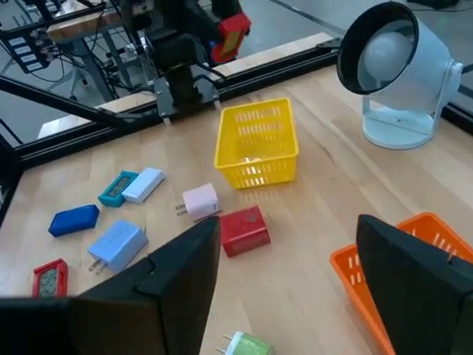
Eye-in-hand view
- distance camera the light blue block seen at (121, 242)
- The camera is 39.4 centimeters from the light blue block seen at (121, 242).
- Please report the up or down distance, in the wrist camera image, between the gripper's pointing line and the light blue block seen at (121, 242).
- 16.0 centimeters down.
- Project the fingertip-to-orange slotted plastic tray seen at (424, 226) vector onto the approach axis: how long is it?
- Close to 17.2 centimeters.
- How far left or right of the fingertips is the orange slotted plastic tray seen at (424, 226)?
- Approximately 14.4 centimeters to the right.
- hmm, the light blue block seen at (121, 242)... left of my hand or right?
- The answer is left.
